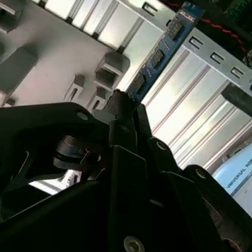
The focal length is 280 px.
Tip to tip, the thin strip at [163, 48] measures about 56 mm.
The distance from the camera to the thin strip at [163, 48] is 151 mm.
